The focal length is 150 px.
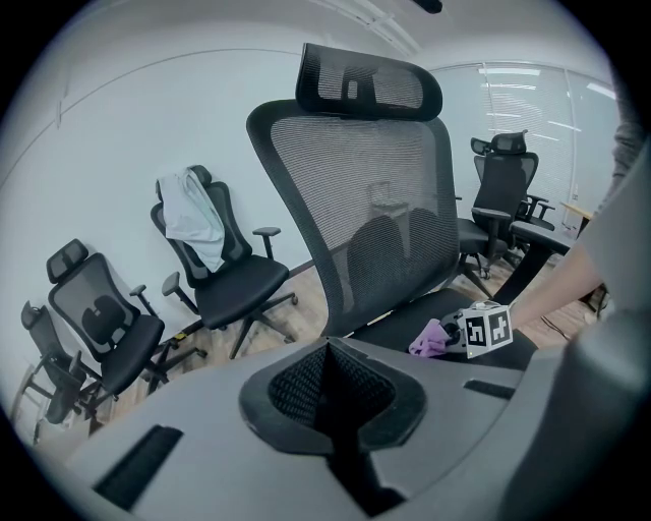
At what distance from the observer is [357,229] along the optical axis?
0.959 ft

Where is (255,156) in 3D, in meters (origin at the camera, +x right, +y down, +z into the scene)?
(-0.512, -0.800, 0.945)

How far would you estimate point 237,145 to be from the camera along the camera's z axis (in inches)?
33.08

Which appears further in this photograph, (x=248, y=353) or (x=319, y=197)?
(x=248, y=353)

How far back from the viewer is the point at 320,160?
0.246 meters

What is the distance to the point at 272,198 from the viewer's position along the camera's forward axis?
3.695 feet

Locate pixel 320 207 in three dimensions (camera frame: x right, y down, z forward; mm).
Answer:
(-7, -101, 262)

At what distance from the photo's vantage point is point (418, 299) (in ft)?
1.579

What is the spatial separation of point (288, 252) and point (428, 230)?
1177mm

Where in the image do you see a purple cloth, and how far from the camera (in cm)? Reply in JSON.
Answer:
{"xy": [430, 338], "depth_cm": 31.1}

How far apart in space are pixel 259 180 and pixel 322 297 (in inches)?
40.16

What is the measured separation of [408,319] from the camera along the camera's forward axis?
42.6cm

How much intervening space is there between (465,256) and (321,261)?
131.8 cm

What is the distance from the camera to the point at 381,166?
0.921 ft

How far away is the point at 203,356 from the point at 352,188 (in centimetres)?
133.6

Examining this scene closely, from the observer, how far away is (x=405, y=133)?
277mm

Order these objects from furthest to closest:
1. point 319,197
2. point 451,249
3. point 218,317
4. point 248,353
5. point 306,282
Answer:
point 306,282, point 248,353, point 218,317, point 451,249, point 319,197

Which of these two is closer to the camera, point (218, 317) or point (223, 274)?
point (218, 317)

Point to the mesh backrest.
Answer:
(372, 193)
